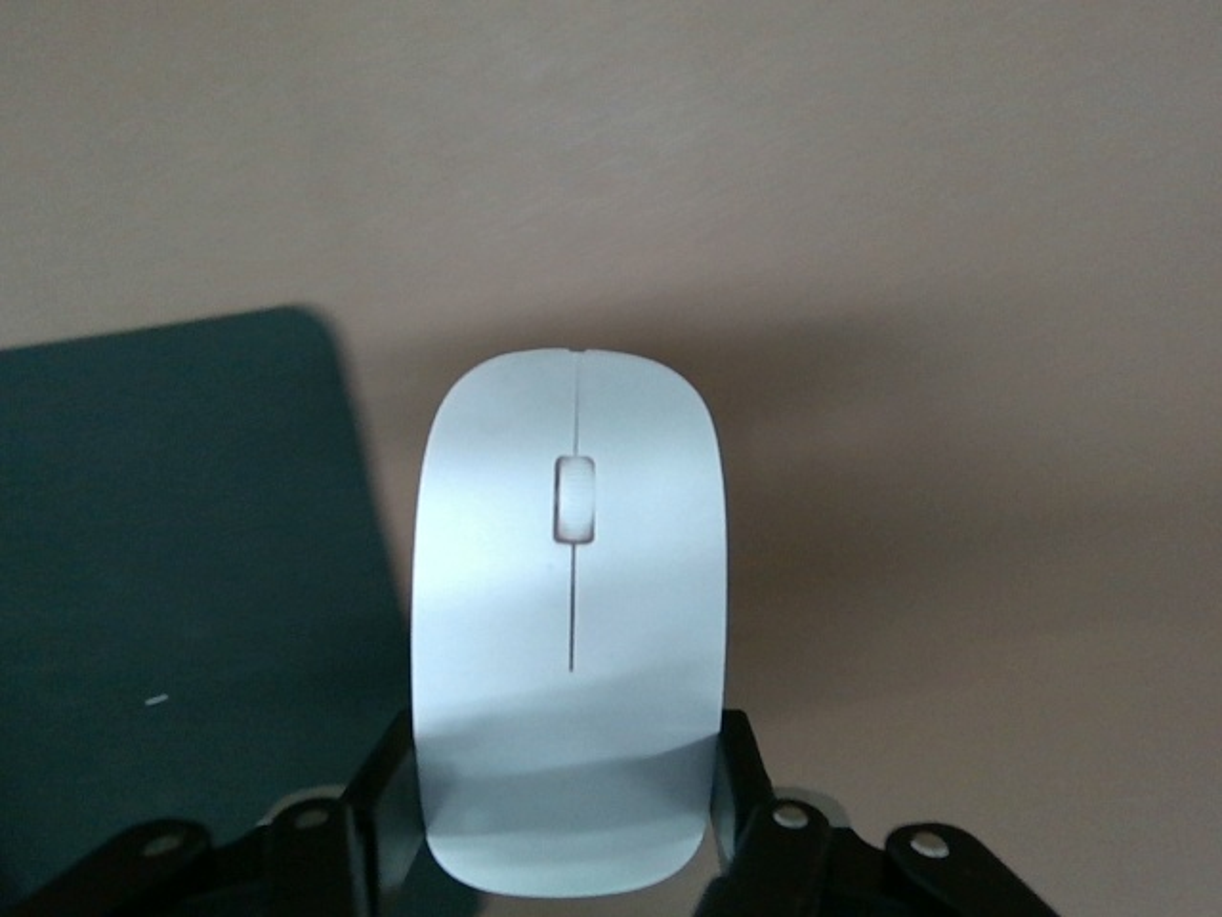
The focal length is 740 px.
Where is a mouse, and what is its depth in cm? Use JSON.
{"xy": [569, 549], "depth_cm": 13.0}
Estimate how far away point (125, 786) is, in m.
0.23
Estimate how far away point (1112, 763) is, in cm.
23.4
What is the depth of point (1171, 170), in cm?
18.4
